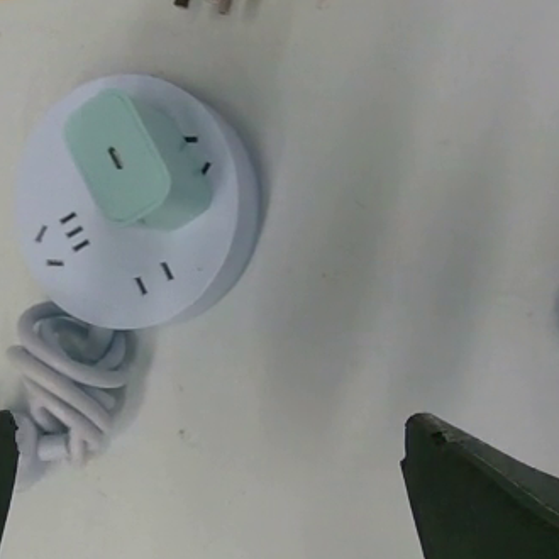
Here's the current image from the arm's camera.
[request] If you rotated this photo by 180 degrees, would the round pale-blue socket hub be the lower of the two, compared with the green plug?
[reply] no
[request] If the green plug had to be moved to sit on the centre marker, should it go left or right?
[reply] right
